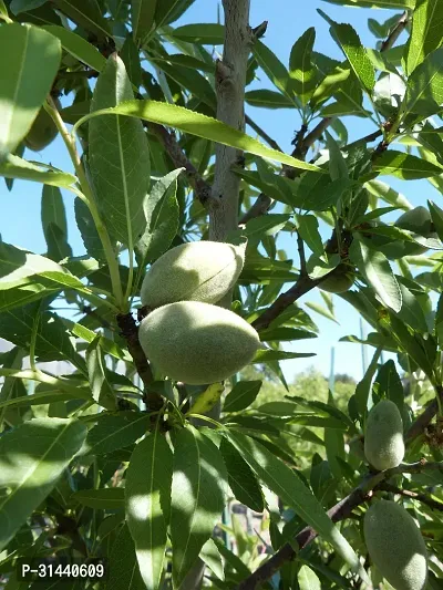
Depth of the narrow pointed leaf located at 199,127 from the viewer (m)? Digits only.
0.287
Depth comparison between the point at 352,229 and the unripe almond located at 197,342: which is farther?
point at 352,229
Tell me the distance from the viewpoint to the point at 429,84. (Unit: m) Digits only.
0.392
